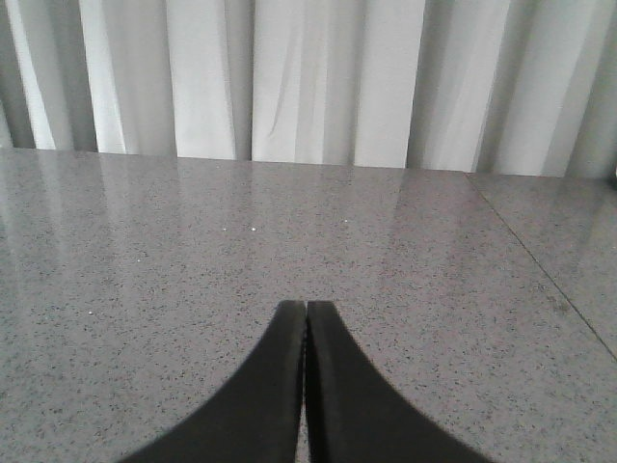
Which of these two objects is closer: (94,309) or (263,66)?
(94,309)

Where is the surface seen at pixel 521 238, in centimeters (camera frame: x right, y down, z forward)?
(29.2, 2.5, 64.6)

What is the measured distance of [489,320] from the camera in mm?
487

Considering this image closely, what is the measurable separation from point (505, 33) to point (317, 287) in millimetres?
528

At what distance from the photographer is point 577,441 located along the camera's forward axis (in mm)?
365

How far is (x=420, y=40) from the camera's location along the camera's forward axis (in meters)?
0.749

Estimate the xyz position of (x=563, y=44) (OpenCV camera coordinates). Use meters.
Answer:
(0.396, -0.269, 0.735)

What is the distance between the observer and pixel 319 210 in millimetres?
678

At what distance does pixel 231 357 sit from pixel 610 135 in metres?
0.772

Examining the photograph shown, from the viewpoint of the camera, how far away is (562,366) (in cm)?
43.6

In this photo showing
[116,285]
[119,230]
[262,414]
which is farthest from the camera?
[119,230]

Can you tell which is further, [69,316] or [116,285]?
[116,285]

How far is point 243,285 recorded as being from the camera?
1.679 feet

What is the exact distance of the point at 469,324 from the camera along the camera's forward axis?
478 mm

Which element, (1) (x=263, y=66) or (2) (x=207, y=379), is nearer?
(2) (x=207, y=379)

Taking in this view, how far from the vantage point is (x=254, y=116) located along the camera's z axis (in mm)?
797

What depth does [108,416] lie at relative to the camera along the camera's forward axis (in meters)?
0.358

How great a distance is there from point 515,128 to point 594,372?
1.639 feet

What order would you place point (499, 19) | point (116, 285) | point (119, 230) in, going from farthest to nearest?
1. point (499, 19)
2. point (119, 230)
3. point (116, 285)

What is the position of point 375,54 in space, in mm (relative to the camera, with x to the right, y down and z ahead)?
(110, -259, 747)

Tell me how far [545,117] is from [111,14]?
0.706 metres

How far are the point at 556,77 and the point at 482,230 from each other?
11.79 inches

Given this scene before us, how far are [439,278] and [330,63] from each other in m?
0.395
